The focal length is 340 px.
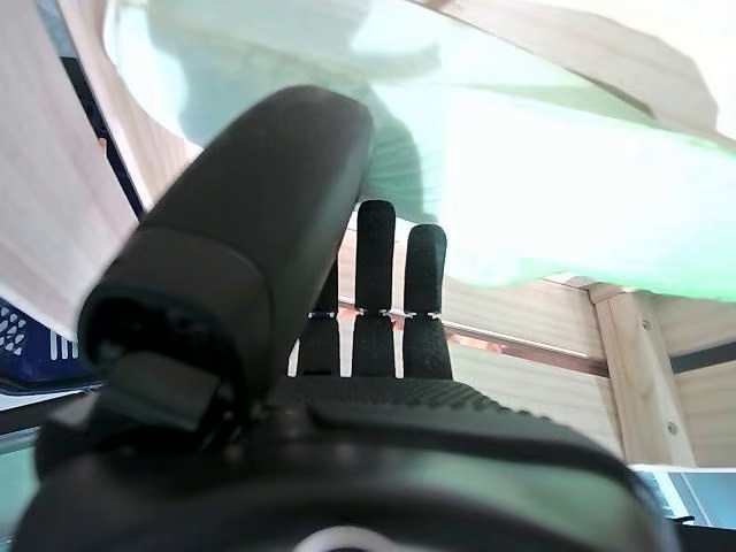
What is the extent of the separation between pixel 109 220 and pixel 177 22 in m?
0.09

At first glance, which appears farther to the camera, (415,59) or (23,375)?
(23,375)

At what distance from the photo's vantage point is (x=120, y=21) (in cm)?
11.6

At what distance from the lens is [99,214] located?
14.6cm

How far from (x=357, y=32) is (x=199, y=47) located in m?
0.06

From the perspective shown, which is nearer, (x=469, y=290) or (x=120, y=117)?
(x=120, y=117)

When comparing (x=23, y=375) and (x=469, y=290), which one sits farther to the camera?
(x=23, y=375)

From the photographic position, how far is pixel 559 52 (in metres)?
0.15

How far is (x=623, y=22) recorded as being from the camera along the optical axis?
0.449ft

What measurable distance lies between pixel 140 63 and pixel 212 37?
0.03 meters

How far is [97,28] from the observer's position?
0.11 meters

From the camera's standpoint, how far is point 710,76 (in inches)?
5.80

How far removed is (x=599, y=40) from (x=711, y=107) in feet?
0.23

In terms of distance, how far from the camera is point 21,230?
10.9 cm

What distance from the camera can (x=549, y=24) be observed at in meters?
0.14

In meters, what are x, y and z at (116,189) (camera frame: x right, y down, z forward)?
(-0.097, -0.039, 0.152)

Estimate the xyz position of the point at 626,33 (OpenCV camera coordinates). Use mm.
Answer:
(119, -101, 140)
